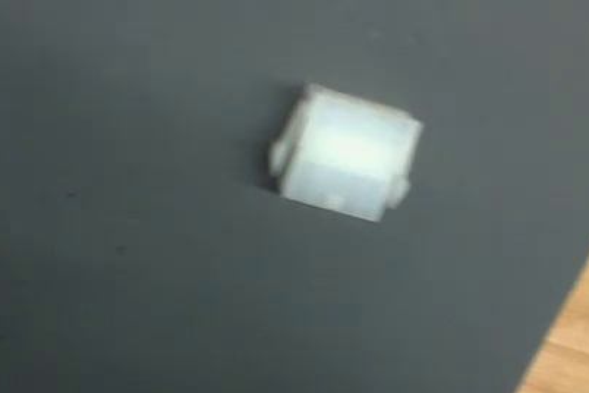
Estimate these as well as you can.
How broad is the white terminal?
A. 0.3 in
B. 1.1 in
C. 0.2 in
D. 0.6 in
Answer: B
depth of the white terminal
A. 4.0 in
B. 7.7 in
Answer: B
